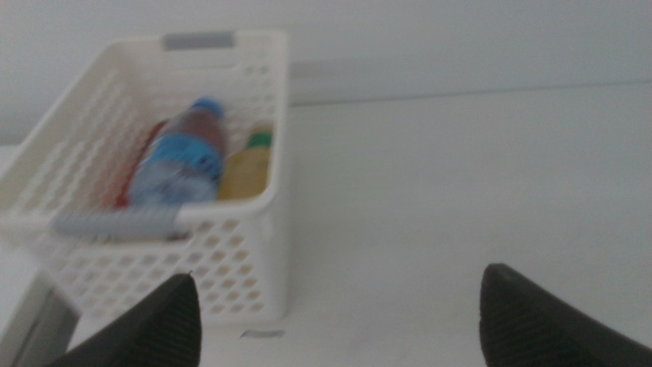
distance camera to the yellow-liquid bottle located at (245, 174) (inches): 16.4
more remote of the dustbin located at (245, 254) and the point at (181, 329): dustbin located at (245, 254)
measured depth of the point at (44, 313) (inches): 16.0
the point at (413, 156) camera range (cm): 55.7
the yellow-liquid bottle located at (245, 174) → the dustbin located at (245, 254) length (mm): 125
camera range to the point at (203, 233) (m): 0.282
